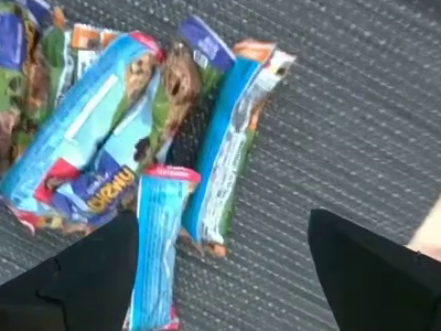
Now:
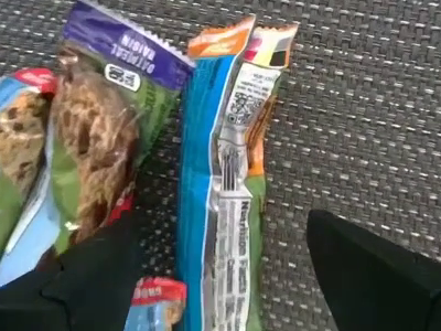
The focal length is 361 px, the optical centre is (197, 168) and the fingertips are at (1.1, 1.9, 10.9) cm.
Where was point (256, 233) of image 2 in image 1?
[244, 159]
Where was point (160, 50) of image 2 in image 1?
[221, 48]
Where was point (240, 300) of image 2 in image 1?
[225, 191]
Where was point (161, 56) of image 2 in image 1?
[220, 51]
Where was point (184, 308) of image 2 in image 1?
[197, 186]
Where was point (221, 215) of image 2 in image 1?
[229, 144]
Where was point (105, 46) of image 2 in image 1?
[196, 40]
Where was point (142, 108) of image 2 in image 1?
[205, 77]
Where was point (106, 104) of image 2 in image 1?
[191, 72]
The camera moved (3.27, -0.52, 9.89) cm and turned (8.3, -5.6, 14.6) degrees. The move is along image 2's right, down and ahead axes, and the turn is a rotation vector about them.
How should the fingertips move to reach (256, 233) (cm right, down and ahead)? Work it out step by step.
Same point in image 1: (244, 159)
Lens distortion: small
With the camera's turn undone = (244, 159) rotated by (-8.3, 5.6, -14.6) degrees = (283, 195)
Disparity in y = 195 − 233 = -38 px
Pixels from centre = 195 − 168 = 27 px
Depth = (focal length × move down − pixels from centre × move ahead) / disparity = (361 × (-0.52) − 27 × 9.89) / (-38) = (-187.72 − 267.03) / (-38) = -454.75 / (-38) = 12.0 cm
Right of the camera = (x − centre x) × depth / focal length = (256 − 197) × 12.0 / 361 = 2.0 cm
Down from the camera = (y − centre y) × depth / focal length = (233 − 168) × 12.0 / 361 = 2.2 cm
From the fingertips = (right, down, depth) − fingertips = (2.0, 2.2, 12.0) − (1.1, 1.9, 10.9) = (0.9, 0.3, 1.1) cm
Would the fingertips close on that exact spot? maybe
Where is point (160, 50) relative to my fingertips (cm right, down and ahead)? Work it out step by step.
Same point in image 1: (221, 48)
Lens distortion: small
With the camera's turn undone = (221, 48) rotated by (-8.3, 5.6, -14.6) degrees = (231, 96)
Disparity in x = 231 − 160 = 71 px
Pixels from centre = 231 − 197 = 34 px
Depth = (focal length × move right − pixels from centre × move ahead) / disparity = (361 × 3.27 − 34 × 9.89) / 71 = (1180.47 − 336.26) / 71 = 844.21 / 71 = 11.9 cm
Right of the camera = (x − centre x) × depth / focal length = (160 − 197) × 11.9 / 361 = -1.2 cm
Down from the camera = (y − centre y) × depth / focal length = (50 − 168) × 11.9 / 361 = -3.9 cm
From the fingertips = (right, down, depth) − fingertips = (-1.2, -3.9, 11.9) − (1.1, 1.9, 10.9) = (-2.3, -5.8, 1.0) cm
Would the fingertips close on that exact spot? no
